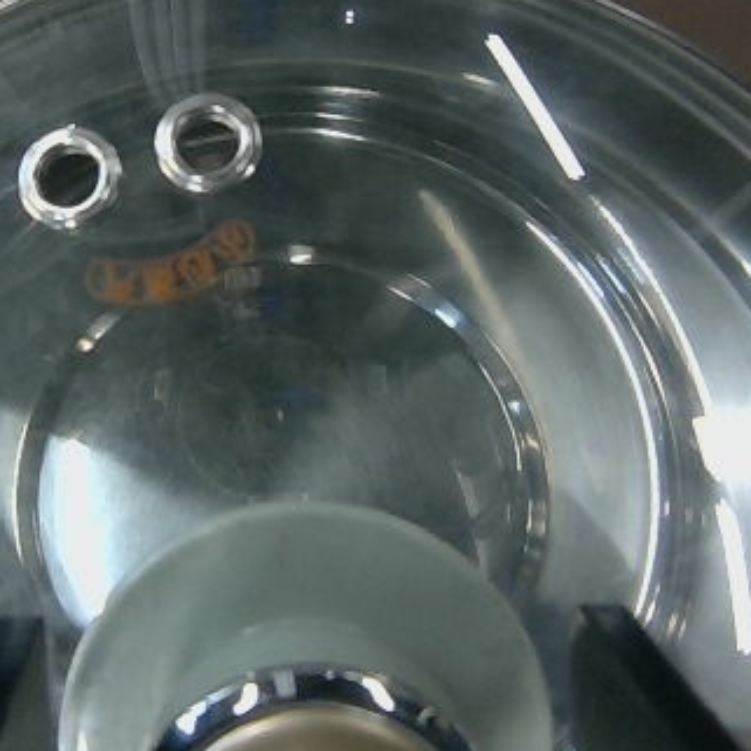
Expressed in the hand's own frame, the displacement to the lid is 1.6 cm left, 5.5 cm up and 9.5 cm forward.
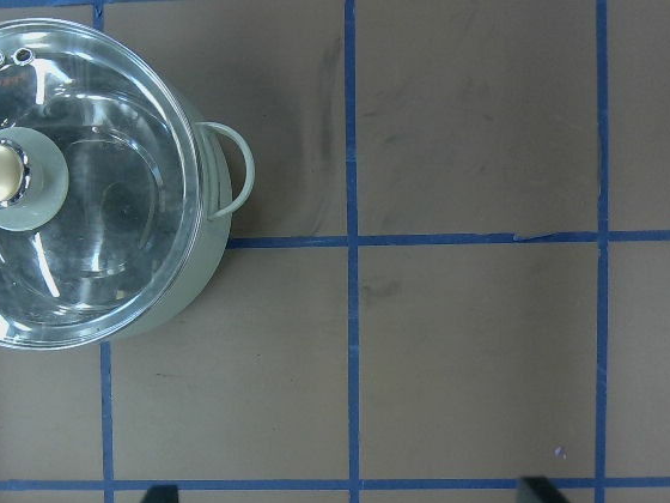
Expressed in the hand's own frame, the displacement to the lid is 17.6 cm left, 9.8 cm up and 22.1 cm forward.
